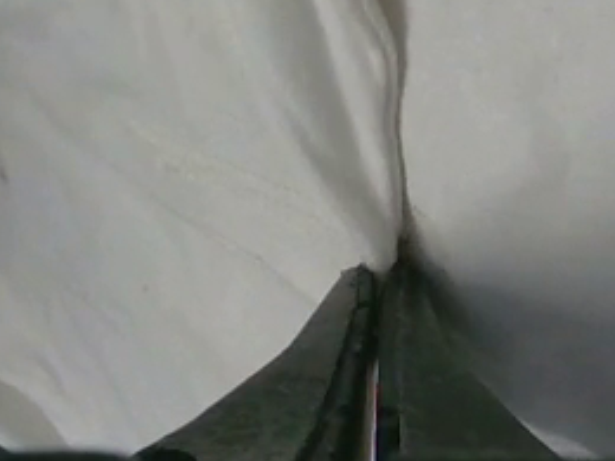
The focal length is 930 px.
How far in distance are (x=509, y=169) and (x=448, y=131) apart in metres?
0.010

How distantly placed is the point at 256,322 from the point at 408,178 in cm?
7.1

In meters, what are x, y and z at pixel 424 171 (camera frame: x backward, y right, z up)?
(-0.127, 0.016, 0.008)

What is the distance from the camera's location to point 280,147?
149 mm

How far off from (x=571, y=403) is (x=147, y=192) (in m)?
0.107

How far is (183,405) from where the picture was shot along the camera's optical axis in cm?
24.9

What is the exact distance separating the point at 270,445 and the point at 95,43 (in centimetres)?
11.9

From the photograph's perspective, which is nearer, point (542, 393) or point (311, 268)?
point (542, 393)

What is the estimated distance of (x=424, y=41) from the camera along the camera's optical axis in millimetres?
116

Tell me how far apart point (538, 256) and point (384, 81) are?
3.0 cm

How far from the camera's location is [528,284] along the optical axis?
122 millimetres

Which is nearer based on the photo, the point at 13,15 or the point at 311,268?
the point at 311,268

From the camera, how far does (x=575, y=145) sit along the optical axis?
10.4cm

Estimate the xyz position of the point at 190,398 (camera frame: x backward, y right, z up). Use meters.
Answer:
(-0.243, -0.029, -0.042)

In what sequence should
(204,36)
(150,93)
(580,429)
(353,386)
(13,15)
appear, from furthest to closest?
(13,15)
(150,93)
(204,36)
(580,429)
(353,386)

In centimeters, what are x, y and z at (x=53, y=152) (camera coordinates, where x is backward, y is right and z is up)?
(-23.1, -6.1, 1.9)

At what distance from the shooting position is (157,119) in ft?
0.589

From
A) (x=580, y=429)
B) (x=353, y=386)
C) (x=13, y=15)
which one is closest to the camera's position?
(x=353, y=386)

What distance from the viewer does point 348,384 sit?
99 mm

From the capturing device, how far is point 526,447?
0.079 metres

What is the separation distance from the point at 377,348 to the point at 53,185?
0.497 ft

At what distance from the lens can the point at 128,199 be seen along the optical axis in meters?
0.211
